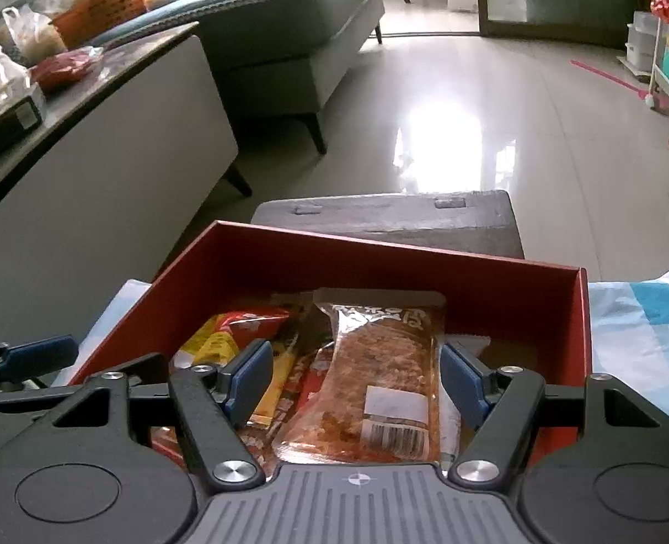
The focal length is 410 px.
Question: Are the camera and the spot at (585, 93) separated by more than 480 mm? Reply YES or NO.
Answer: YES

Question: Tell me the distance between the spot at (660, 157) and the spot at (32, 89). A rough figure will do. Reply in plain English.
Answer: The Euclidean distance from the spot at (660, 157) to the spot at (32, 89) measures 1234 mm.

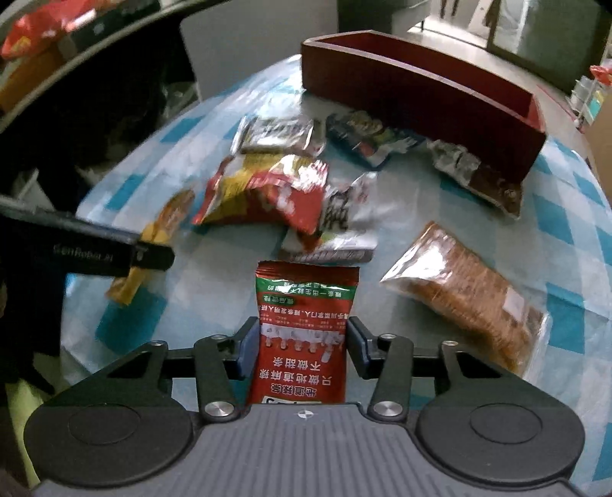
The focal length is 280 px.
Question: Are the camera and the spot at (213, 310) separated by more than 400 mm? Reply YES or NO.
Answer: NO

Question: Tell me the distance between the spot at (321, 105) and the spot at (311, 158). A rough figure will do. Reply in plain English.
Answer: The Euclidean distance from the spot at (321, 105) to the spot at (311, 158) measures 116 mm.

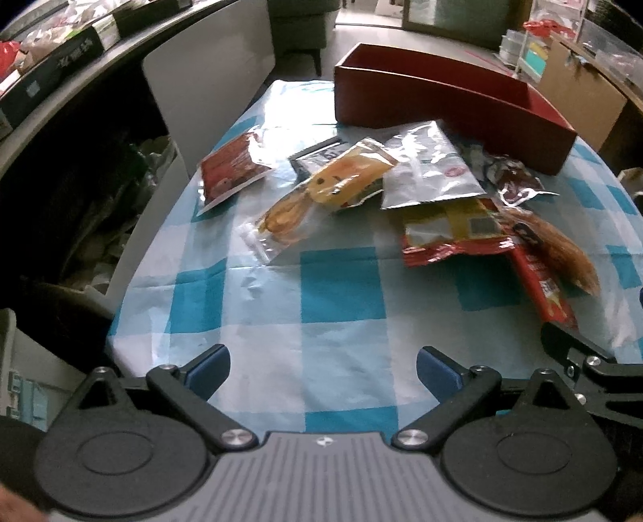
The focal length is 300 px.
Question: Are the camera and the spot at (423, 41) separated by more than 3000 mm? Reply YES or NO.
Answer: NO

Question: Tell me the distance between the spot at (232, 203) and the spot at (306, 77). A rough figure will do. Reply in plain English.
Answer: The Euclidean distance from the spot at (232, 203) to the spot at (306, 77) measures 921 mm.

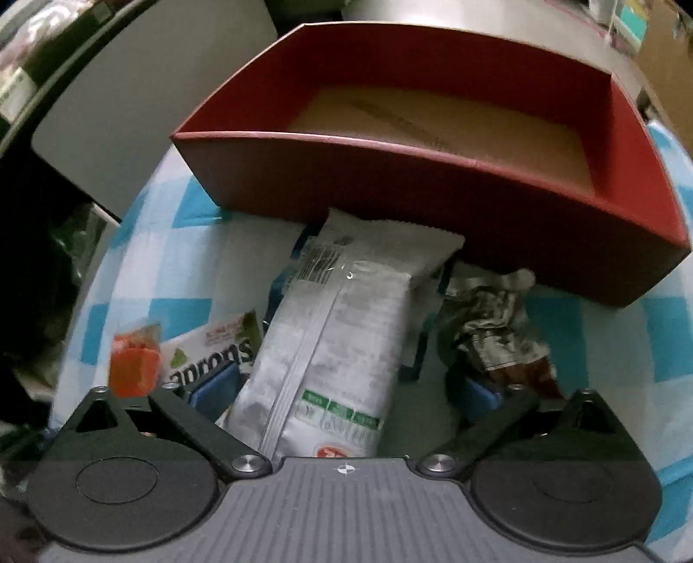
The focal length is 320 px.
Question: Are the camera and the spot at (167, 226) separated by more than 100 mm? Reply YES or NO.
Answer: YES

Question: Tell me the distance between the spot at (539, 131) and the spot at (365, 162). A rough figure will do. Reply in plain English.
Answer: The Euclidean distance from the spot at (539, 131) to the spot at (365, 162) measures 185 mm.

